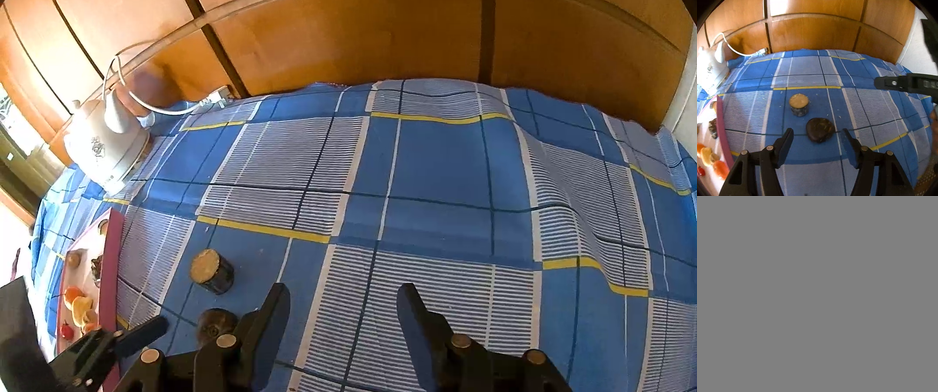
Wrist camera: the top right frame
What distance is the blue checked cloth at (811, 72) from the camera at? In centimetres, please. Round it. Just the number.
24
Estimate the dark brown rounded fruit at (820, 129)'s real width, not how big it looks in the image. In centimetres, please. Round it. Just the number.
4
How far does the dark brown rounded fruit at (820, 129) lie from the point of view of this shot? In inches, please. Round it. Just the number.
5
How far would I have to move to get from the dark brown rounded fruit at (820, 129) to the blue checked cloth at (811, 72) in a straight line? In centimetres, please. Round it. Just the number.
17
